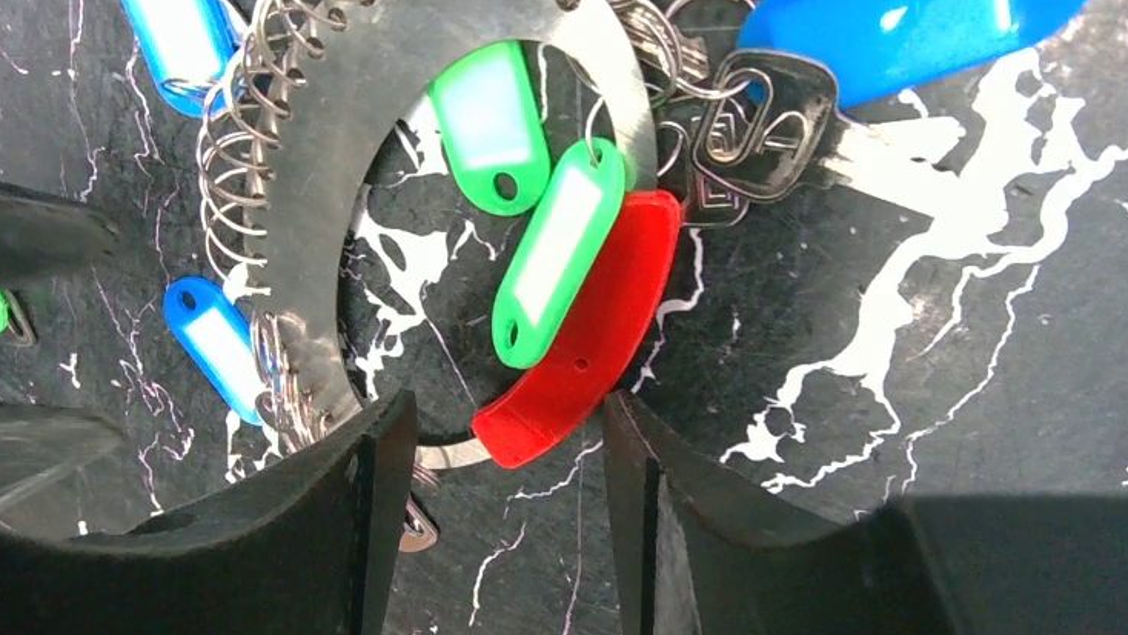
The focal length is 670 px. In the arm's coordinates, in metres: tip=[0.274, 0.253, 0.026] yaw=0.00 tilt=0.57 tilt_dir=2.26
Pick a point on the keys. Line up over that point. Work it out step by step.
Keys: at (902, 11)
Where the gripper would land: (519, 387)
Gap right in the picture ~ 0.064 m
Gap up in the picture ~ 0.080 m
Picture right, in the arm's axes = (cos(yaw), sin(yaw)) = (cos(0.00), sin(0.00)) = (1.000, 0.000)
Picture up, in the arm's axes = (-sin(yaw), cos(yaw)) = (0.000, 1.000)
Move = gap right * picture right + gap up * picture up = 0.064 * (1.000, 0.000) + 0.080 * (0.000, 1.000) = (0.064, 0.080) m
New position = tip + move = (0.274, 0.253) + (0.064, 0.080) = (0.338, 0.333) m
Distance to move = sqrt(0.064**2 + 0.080**2) = 0.102 m
Already lined up (within 0.02 m)? 0.102 >= 0.02, so no
